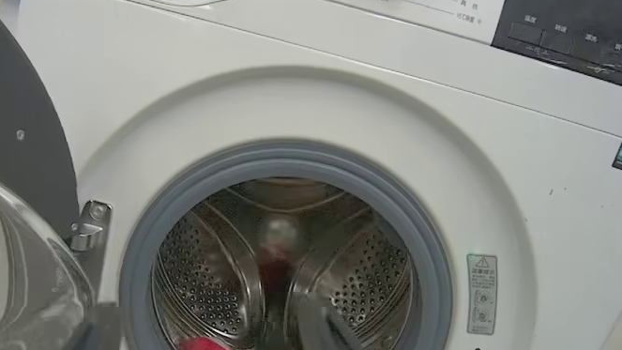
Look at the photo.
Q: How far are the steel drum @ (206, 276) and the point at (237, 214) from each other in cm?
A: About 11.5 centimeters
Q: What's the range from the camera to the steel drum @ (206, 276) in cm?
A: About 73.2 centimeters
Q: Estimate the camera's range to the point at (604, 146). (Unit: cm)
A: About 41.5 centimeters
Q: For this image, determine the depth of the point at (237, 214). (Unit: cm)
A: About 74.6 centimeters
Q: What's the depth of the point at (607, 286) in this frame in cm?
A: About 43.0 centimeters
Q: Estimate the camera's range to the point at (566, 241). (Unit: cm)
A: About 42.2 centimeters
